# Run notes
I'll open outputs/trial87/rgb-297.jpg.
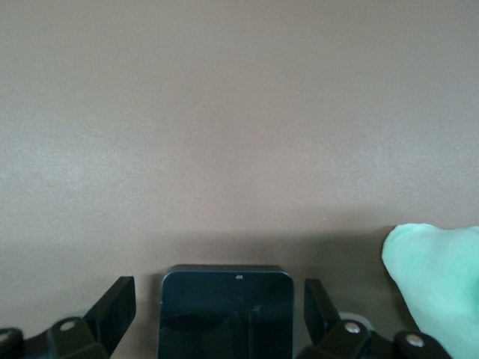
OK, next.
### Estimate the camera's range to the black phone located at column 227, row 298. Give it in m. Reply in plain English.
It's roughly 0.16 m from the lens.

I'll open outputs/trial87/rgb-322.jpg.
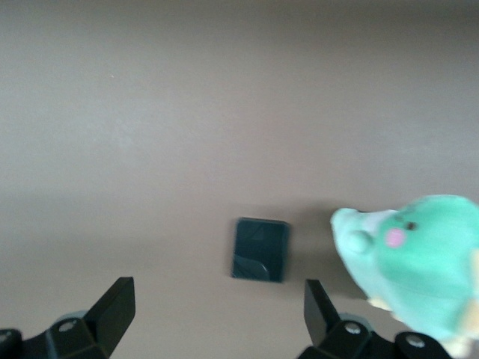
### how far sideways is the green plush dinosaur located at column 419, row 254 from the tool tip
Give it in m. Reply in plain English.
Maybe 0.16 m right.

